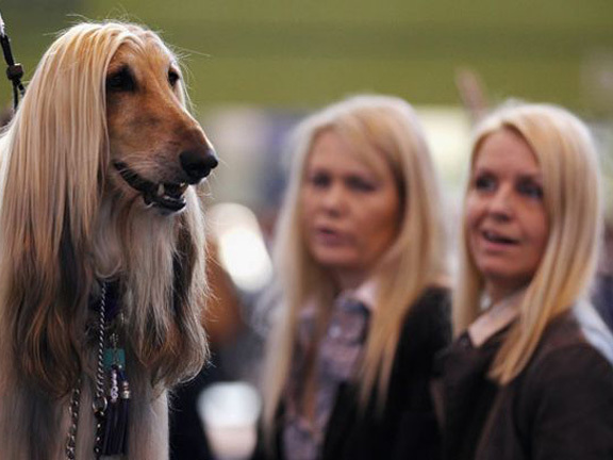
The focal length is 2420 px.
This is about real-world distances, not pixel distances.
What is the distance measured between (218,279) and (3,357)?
657cm

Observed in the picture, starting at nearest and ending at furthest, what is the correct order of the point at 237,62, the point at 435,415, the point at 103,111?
1. the point at 103,111
2. the point at 435,415
3. the point at 237,62

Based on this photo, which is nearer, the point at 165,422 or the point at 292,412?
the point at 165,422

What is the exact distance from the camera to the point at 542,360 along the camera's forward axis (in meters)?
5.35

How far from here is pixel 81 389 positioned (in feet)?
13.2

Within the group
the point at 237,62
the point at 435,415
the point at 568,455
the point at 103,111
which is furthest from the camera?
the point at 237,62

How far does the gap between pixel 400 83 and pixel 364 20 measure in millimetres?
967

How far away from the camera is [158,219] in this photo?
4073 mm

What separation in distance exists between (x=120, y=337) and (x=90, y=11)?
65.7 feet

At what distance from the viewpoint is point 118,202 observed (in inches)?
159

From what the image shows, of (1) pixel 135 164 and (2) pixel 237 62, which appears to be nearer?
(1) pixel 135 164

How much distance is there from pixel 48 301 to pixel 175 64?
0.58 m

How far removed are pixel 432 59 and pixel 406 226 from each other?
2002 centimetres

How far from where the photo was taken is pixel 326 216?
716cm

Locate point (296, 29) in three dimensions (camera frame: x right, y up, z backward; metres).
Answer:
(-0.11, 2.19, -26.41)

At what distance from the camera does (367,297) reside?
6.90 m

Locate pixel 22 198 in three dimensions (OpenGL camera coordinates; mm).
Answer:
(-455, 50, -3881)

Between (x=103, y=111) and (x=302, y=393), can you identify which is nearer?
(x=103, y=111)

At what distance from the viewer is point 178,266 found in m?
4.20

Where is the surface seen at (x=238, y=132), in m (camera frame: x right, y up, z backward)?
(-0.77, 1.11, -27.48)

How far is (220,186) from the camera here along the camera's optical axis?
2851 cm

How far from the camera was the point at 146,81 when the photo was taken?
408cm

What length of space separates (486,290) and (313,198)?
3.64 feet
